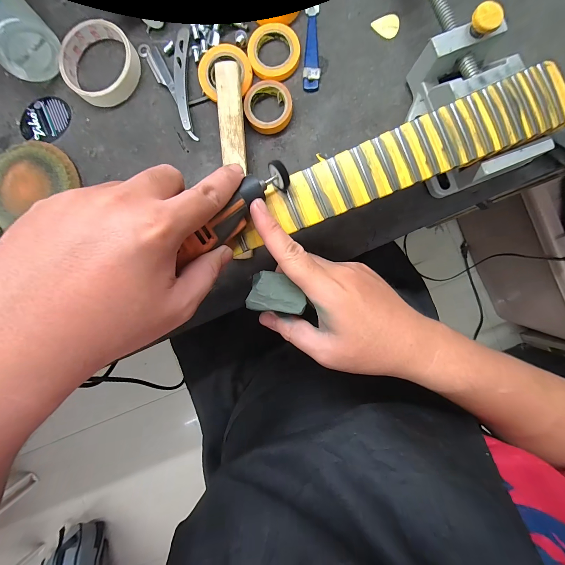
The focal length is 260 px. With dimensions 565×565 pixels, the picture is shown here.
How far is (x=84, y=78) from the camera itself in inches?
12.45

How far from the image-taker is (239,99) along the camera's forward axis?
0.274 metres

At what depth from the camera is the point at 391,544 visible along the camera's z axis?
6.29 inches

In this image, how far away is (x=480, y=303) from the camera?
39.14 inches

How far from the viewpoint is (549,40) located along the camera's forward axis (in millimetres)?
280

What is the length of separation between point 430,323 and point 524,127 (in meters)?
0.187

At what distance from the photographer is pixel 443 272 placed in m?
1.041

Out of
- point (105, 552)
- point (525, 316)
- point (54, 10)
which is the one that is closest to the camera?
point (54, 10)

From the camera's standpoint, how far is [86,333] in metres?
0.135

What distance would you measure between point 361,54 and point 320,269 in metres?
0.260

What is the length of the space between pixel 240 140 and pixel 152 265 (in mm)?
199

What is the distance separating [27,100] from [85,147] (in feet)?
0.305

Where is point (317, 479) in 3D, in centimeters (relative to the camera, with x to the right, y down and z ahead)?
(2.8, 15.7, 21.0)

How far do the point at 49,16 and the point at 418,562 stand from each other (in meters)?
0.629

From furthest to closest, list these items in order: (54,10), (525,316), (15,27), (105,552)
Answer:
(105,552) > (525,316) > (54,10) > (15,27)

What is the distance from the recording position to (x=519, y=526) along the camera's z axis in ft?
0.529

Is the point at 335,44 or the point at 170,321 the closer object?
the point at 170,321

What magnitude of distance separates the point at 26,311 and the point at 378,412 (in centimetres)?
25.0

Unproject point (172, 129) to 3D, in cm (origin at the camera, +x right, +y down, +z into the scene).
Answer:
(-12.9, -17.9, 30.8)

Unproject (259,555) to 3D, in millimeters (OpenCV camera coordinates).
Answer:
(-14, 170, 163)

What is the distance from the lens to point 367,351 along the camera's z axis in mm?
209

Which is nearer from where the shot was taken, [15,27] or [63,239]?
[63,239]

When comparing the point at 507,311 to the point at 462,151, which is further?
the point at 507,311
